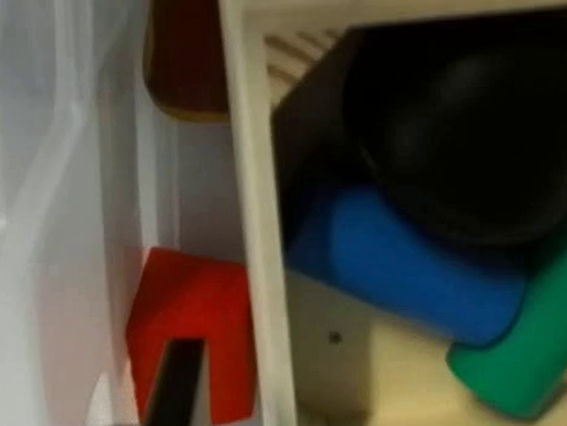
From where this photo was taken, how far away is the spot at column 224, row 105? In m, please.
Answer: Approx. 0.229 meters
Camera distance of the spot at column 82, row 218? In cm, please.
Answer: Approx. 26.3 centimeters
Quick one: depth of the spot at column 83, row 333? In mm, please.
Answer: Approx. 283 millimeters
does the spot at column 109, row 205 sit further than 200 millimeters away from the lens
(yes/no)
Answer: Yes
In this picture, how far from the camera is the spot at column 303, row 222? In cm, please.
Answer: Approx. 21.0 centimeters
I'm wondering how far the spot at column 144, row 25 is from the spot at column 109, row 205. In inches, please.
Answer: Approx. 2.1 inches
